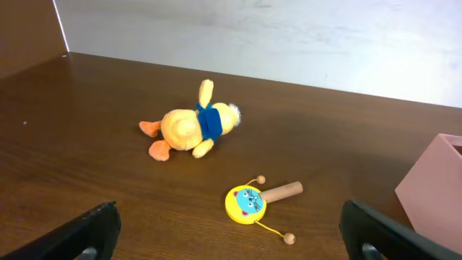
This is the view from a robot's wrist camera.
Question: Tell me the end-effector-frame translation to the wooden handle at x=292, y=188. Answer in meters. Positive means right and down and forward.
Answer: (+0.079, +0.127, +0.167)

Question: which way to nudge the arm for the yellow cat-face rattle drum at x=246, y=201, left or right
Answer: right

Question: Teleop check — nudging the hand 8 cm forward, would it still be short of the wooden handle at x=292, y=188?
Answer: yes

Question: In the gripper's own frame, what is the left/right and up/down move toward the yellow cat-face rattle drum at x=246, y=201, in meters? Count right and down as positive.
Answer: (+0.018, +0.129)

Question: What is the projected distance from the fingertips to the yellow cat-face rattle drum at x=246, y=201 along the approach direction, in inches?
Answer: 5.8

